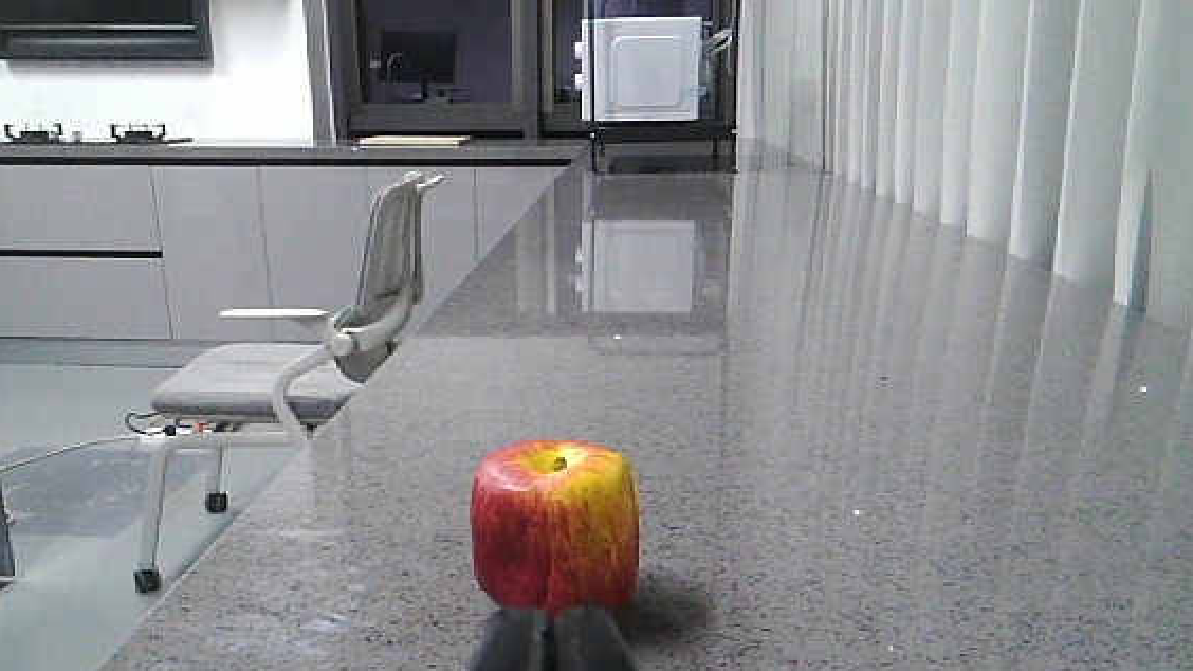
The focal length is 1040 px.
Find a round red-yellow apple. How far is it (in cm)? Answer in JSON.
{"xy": [555, 526], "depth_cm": 37.9}
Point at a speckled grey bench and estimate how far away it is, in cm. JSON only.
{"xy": [893, 648], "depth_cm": 38.8}
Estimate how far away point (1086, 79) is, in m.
1.09
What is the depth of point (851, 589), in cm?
43.3
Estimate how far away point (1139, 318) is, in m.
0.93
